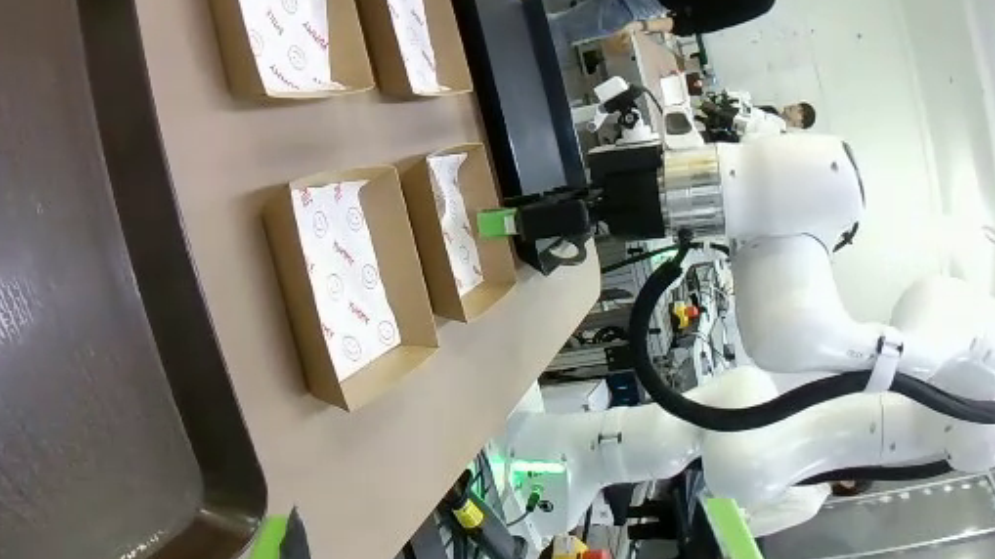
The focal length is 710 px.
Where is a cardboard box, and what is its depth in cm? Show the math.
Position in the image: (354, 391)
Edge pixels: (325, 173), (380, 392)
Span in pixels = √((380 - 325)² + (392 - 173)²) = 226 px
Physical span ≈ 15.5 cm
Distance = focal length · physical span / span in pixels = 710 · 15.5 / 226 = 48.7 cm
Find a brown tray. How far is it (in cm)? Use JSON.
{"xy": [67, 464], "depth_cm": 26.0}
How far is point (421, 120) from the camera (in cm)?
62.5
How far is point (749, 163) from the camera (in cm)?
57.9
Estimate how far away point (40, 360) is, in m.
0.256
